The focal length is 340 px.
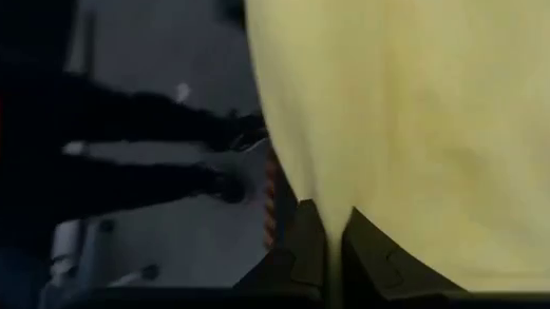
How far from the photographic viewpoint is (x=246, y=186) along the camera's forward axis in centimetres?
126.0

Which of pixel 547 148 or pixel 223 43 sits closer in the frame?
pixel 547 148

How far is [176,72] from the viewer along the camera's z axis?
147.3cm

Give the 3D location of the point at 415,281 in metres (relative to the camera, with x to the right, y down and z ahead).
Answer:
(0.024, 0.021, 0.056)

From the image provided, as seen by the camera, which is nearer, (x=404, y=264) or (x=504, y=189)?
(x=404, y=264)

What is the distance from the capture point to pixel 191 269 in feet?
4.631

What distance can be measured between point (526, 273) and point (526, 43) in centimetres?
10.9

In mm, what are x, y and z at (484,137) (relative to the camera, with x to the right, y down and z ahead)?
(103, -8, 162)

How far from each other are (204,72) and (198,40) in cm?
14.1

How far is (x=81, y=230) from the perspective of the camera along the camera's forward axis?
172.6cm

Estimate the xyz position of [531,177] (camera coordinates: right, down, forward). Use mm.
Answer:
(121, 11, 154)

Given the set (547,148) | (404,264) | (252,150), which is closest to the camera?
(404,264)

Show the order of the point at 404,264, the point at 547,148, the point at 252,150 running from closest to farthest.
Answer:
the point at 404,264
the point at 547,148
the point at 252,150

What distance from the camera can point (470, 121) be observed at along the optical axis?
165 millimetres

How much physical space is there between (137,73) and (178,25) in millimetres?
319

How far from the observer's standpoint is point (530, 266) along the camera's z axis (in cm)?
15.5

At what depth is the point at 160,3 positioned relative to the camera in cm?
154.7

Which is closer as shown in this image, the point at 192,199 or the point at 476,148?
the point at 476,148

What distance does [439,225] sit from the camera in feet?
0.561

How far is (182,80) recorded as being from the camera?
1450 mm

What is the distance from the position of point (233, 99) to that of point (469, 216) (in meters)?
1.178

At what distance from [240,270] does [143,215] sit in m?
0.587
